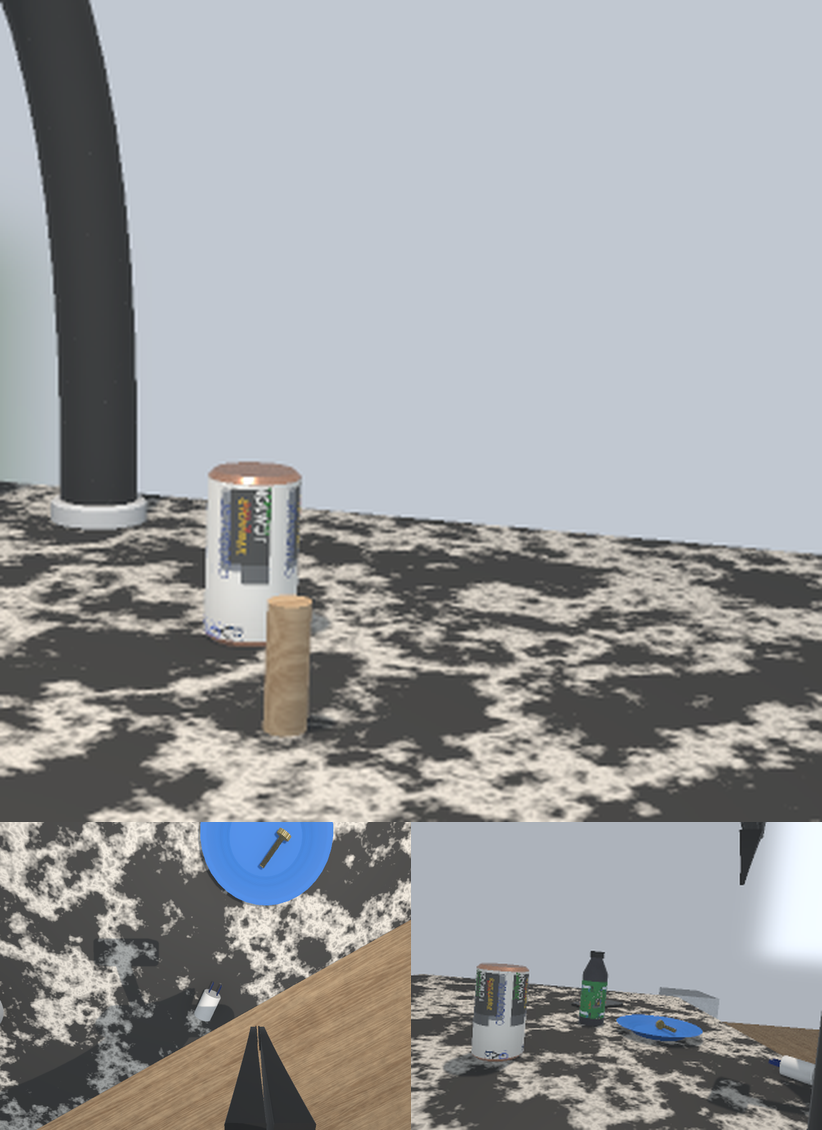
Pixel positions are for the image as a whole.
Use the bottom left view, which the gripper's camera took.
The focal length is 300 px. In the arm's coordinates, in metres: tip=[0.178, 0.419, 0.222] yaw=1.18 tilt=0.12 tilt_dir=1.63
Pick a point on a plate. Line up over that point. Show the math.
Plate: at (249, 847)
Going straight down, the gripper lands at: (227, 932)
Error right in the image ≈ 0.030 m
Error up in the image ≈ 0.114 m
Image right, in the arm's axes = (cos(yaw), sin(yaw)) = (cos(1.18), sin(1.18)) = (0.381, 0.925)
Image up, in the arm's axes = (-sin(yaw), cos(yaw)) = (-0.925, 0.381)
Move = error right × image right + error up × image up = 0.030 × (0.381, 0.925) + 0.114 × (-0.925, 0.381) = (-0.094, 0.071) m
New position = tip + move = (0.178, 0.419) + (-0.094, 0.071) = (0.084, 0.490) m
Distance to move = √((-0.094)² + 0.071²) = 0.118 m
Lined up before the move (within 0.02 m)? 0.118 ≥ 0.02, so no
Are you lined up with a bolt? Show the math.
Bolt: at (276, 845)
Going straight down, the gripper lands at: (227, 932)
Error right in the image ≈ 0.063 m
Error up in the image ≈ 0.117 m
Image right, in the arm's axes = (cos(yaw), sin(yaw)) = (cos(1.18), sin(1.18)) = (0.381, 0.925)
Image up, in the arm's axes = (-sin(yaw), cos(yaw)) = (-0.925, 0.381)
Move = error right × image right + error up × image up = 0.063 × (0.381, 0.925) + 0.117 × (-0.925, 0.381) = (-0.084, 0.103) m
New position = tip + move = (0.178, 0.419) + (-0.084, 0.103) = (0.094, 0.522) m
Distance to move = √((-0.084)² + 0.103²) = 0.133 m
Lined up (within 0.02 m)? 0.133 ≥ 0.02, so no
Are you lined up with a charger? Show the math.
Charger: at (207, 1004)
Going straight down, the gripper lands at: (227, 932)
Error right in the image ≈ -0.032 m
Error up in the image ≈ -0.102 m
Image right, in the arm's axes = (cos(yaw), sin(yaw)) = (cos(1.18), sin(1.18)) = (0.381, 0.925)
Image up, in the arm's axes = (-sin(yaw), cos(yaw)) = (-0.925, 0.381)
Move = error right × image right + error up × image up = -0.032 × (0.381, 0.925) + (-0.102) × (-0.925, 0.381) = (0.082, -0.068) m
New position = tip + move = (0.178, 0.419) + (0.082, -0.068) = (0.260, 0.351) m
Distance to move = √(0.082² + (-0.068)²) = 0.107 m
Lined up (within 0.02 m)? 0.107 ≥ 0.02, so no
